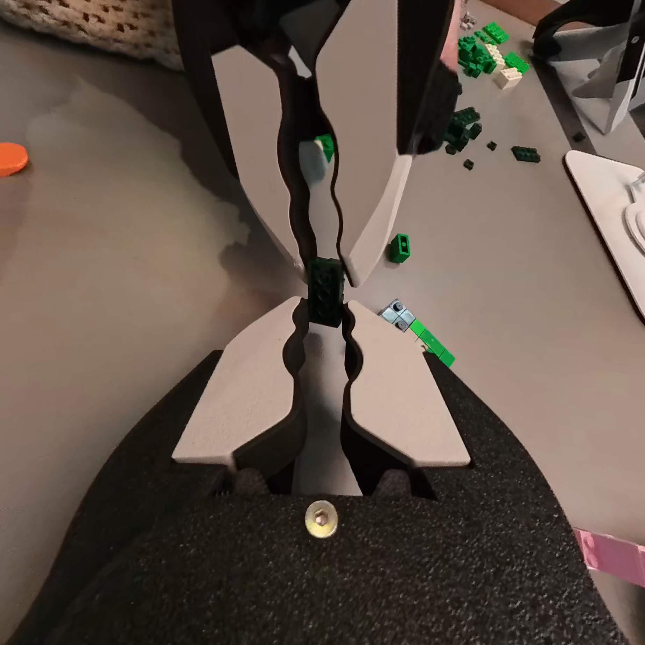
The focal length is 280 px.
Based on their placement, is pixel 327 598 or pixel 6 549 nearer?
pixel 327 598

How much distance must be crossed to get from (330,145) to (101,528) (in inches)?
8.75

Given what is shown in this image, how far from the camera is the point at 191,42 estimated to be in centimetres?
10.3

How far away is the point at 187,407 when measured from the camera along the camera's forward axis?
0.243ft

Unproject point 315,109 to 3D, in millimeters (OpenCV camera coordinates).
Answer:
(-3, -89, 118)

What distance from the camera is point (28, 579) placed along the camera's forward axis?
97 millimetres

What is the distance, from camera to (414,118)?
0.285ft

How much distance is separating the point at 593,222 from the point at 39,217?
17.55 inches

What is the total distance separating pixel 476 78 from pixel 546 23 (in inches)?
6.62

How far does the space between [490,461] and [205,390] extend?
73 millimetres

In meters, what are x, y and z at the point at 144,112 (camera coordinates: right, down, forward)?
(-0.110, -0.130, 0.176)

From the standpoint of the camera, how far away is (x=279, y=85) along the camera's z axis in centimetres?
9.9

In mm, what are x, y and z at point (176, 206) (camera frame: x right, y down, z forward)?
(-83, -66, 161)

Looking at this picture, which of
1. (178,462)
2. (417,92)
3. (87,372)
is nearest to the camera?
(178,462)

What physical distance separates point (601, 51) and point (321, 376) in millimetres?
565

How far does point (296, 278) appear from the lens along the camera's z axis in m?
0.17

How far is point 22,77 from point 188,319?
0.17 metres

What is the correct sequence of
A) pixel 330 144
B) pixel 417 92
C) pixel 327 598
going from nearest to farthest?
1. pixel 327 598
2. pixel 417 92
3. pixel 330 144

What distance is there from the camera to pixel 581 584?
0.148 feet

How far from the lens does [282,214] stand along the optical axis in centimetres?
12.0

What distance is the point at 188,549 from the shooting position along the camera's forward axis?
45mm

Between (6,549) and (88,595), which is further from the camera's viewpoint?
(6,549)

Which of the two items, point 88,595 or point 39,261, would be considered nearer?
point 88,595
